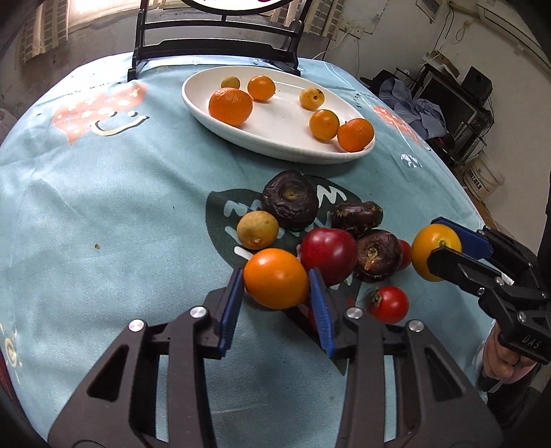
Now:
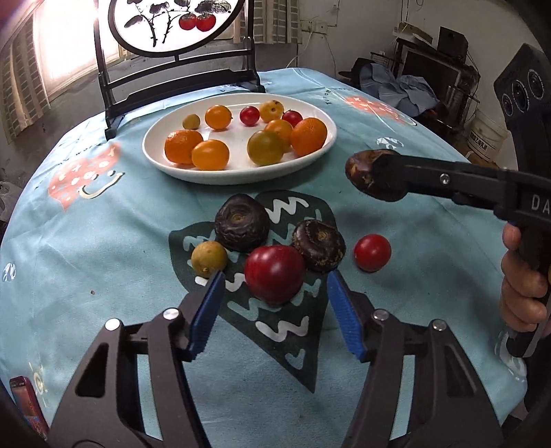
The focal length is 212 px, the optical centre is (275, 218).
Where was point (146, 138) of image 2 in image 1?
[185, 86]
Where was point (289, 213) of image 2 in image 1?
[330, 201]
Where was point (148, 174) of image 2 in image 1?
[178, 124]
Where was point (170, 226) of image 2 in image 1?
[207, 185]
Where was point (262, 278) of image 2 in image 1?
[324, 260]
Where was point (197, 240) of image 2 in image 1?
[240, 207]
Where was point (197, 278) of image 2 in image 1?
[237, 249]
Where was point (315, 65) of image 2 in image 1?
[342, 65]
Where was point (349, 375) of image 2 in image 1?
hidden
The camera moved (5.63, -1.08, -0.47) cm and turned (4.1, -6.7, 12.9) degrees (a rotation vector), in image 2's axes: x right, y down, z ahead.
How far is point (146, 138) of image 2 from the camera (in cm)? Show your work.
Same point in image 1: (185, 86)
Lens distortion: too large to triangulate
Depth ≈ 22.3 cm
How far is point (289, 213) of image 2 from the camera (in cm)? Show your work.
Same point in image 1: (330, 201)
Lens distortion: small
Without the rotation = (330, 201) rotated by (-4.1, 6.7, -12.9) degrees = (353, 201)
Parallax in x = 353 - 289 = 64 px
Pixels from centre = 353 - 275 = 78 px
Depth = (focal length × move right - pixels from centre × move ahead) / parallax = (212 × 5.63 - 78 × (-0.47)) / 64 = (1193.56 - (-36.66)) / 64 = 1230.22 / 64 = 19.2 cm
